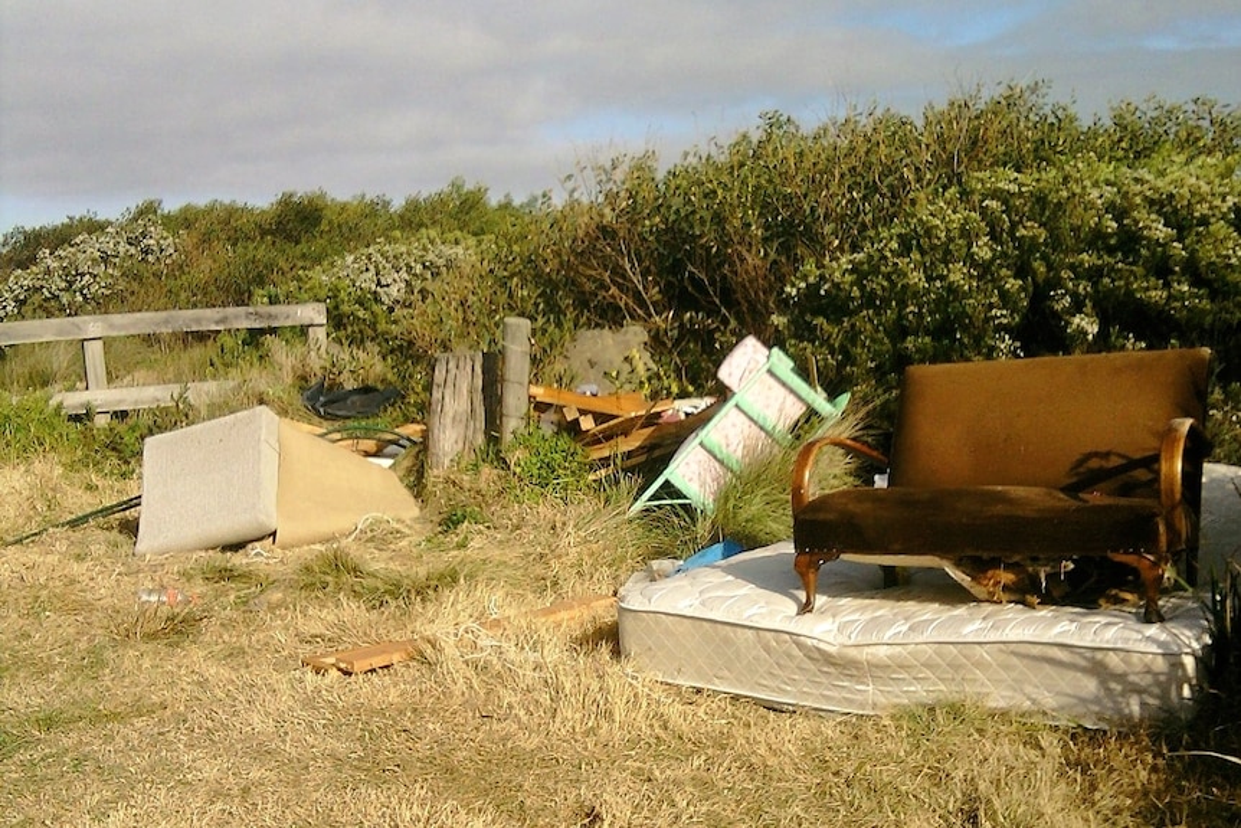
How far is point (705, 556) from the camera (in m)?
6.482
